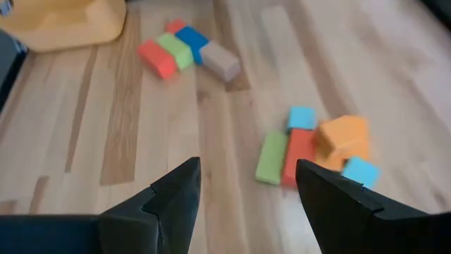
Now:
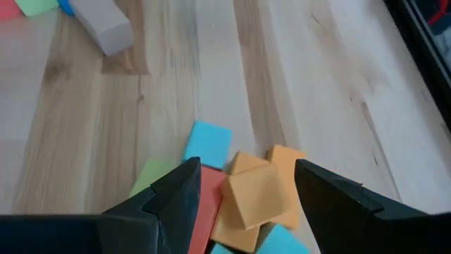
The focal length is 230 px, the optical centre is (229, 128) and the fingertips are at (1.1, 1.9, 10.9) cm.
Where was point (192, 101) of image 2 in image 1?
[282, 97]
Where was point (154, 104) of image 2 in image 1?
[259, 104]
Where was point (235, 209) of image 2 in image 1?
[327, 145]
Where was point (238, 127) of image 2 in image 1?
[314, 107]
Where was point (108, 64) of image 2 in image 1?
[228, 87]
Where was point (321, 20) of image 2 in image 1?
[363, 27]
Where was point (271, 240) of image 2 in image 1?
[352, 165]
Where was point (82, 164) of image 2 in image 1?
[228, 142]
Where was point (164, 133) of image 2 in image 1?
[270, 119]
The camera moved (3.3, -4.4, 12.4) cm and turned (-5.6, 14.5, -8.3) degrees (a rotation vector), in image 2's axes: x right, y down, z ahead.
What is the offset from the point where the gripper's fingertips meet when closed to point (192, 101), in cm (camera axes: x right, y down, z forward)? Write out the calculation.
Match in image 1: (282, 97)
Lens distortion: small
With the camera's turn undone = (282, 97) rotated by (5.6, -14.5, 8.3) degrees = (229, 79)
Disparity in x = 229 - 192 = 37 px
Pixels from centre = 229 - 229 = 0 px
Depth = (focal length * move right - pixels from centre * move ahead) / disparity = (230 * 3.3 - 0 * 12.4) / 37 = (759 - 0) / 37 = 759 / 37 = 20.5 cm
Right of the camera = (x - centre x) * depth / focal length = (192 - 229) * 20.5 / 230 = -3.3 cm
Down from the camera = (y - centre y) * depth / focal length = (101 - 128) * 20.5 / 230 = -2.4 cm
From the fingertips = (right, down, depth) - fingertips = (-3.3, -2.4, 20.5) - (1.1, 1.9, 10.9) = (-4.4, -4.3, 9.6) cm
Would the fingertips close on that exact spot? no
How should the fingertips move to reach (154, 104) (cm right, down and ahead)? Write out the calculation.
Match in image 1: (259, 104)
Lens distortion: small
With the camera's turn undone = (259, 104) rotated by (5.6, -14.5, 8.3) degrees = (206, 81)
Disparity in x = 206 - 154 = 52 px
Pixels from centre = 206 - 229 = -23 px
Depth = (focal length * move right - pixels from centre * move ahead) / disparity = (230 * 3.3 - (-23) * 12.4) / 52 = (759 - (-285.2)) / 52 = 1044.2 / 52 = 20.1 cm
Right of the camera = (x - centre x) * depth / focal length = (154 - 229) * 20.1 / 230 = -6.6 cm
Down from the camera = (y - centre y) * depth / focal length = (104 - 128) * 20.1 / 230 = -2.1 cm
From the fingertips = (right, down, depth) - fingertips = (-6.6, -2.1, 20.1) - (1.1, 1.9, 10.9) = (-7.7, -4.0, 9.2) cm
Would the fingertips close on that exact spot? no
